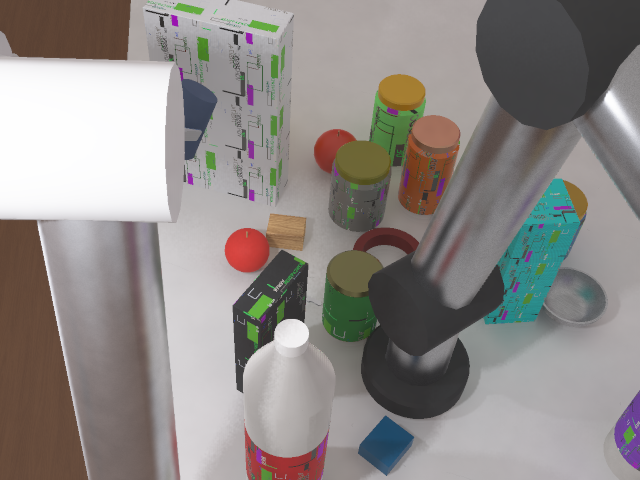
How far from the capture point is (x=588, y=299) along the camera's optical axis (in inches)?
44.22

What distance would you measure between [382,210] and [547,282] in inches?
10.41

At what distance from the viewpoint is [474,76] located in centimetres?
144.2

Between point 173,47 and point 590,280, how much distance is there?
649 millimetres

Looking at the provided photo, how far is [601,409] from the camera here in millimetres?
1024

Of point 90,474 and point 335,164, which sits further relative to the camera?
point 335,164

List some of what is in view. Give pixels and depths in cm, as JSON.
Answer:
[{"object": "box", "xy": [268, 307], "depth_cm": 87.2}, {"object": "block", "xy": [286, 231], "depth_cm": 114.3}]

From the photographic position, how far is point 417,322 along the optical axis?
33.55 inches

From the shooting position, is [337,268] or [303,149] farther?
[303,149]

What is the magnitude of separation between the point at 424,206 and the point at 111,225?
763mm

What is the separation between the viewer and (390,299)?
2.892ft

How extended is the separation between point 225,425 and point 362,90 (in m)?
0.669

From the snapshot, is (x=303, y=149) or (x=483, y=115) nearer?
(x=483, y=115)

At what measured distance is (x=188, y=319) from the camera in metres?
1.077

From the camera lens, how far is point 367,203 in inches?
44.80

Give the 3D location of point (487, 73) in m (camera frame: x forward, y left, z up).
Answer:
(0.595, -0.124, 0.123)

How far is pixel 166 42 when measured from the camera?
1037mm

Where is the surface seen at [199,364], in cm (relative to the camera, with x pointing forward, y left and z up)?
(103.3, 15.5, -16.0)
